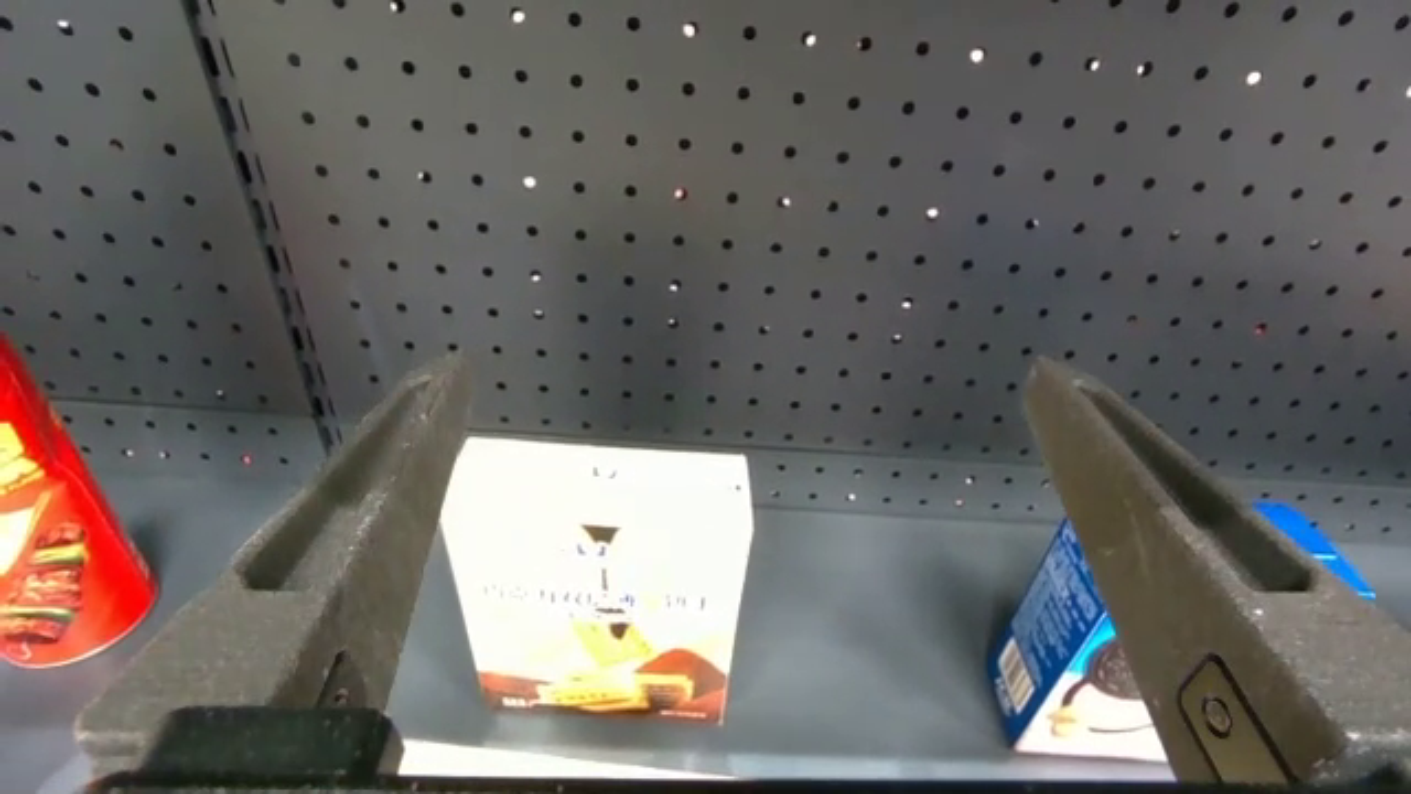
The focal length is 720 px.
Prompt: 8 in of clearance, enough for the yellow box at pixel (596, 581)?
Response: Yep

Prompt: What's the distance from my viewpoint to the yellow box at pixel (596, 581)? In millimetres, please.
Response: 294 mm

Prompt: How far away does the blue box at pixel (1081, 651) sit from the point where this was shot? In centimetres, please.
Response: 32.4 cm

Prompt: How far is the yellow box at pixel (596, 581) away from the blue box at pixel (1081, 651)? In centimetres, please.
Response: 22.1 cm

